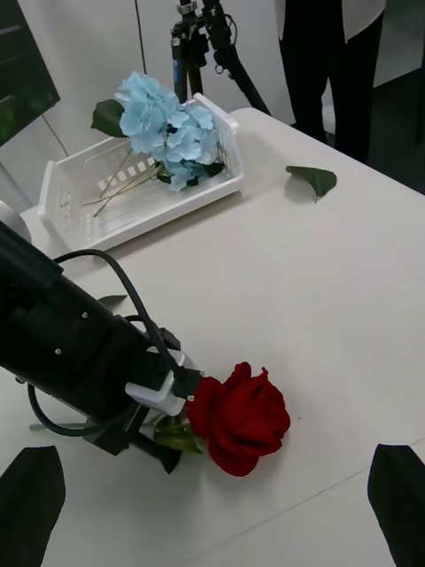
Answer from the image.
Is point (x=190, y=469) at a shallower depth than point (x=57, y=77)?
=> Yes
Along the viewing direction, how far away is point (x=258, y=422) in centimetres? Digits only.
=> 28.8
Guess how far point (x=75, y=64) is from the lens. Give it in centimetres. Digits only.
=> 184.6
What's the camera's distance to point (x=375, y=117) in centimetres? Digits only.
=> 211.5
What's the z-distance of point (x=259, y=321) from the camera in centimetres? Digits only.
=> 42.4
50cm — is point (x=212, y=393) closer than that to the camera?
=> Yes
